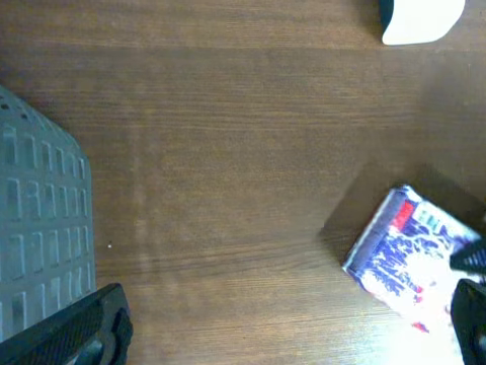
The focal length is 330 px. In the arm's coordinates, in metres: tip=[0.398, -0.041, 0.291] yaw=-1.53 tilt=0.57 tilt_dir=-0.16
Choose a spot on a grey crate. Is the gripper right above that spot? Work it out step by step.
Grey crate: pixel (31, 269)
Where the gripper would land: (259, 237)
Error right in the image: about -0.164 m
Error up in the image: about -0.015 m
Image right, in the arm's axes = (cos(yaw), sin(yaw)) = (cos(-1.53), sin(-1.53)) = (0.041, -0.999)
Image up, in the arm's axes = (-sin(yaw), cos(yaw)) = (0.999, 0.041)
Move = error right * image right + error up * image up = -0.164 * (0.041, -0.999) + (-0.015) * (0.999, 0.041) = (-0.022, 0.163) m
Target = tip + move = (0.398, -0.041) + (-0.022, 0.163) = (0.376, 0.122) m
Length of the move = sqrt((-0.022)^2 + 0.163^2) = 0.164 m
Lined up (within 0.02 m)? 0.164 >= 0.02, so no
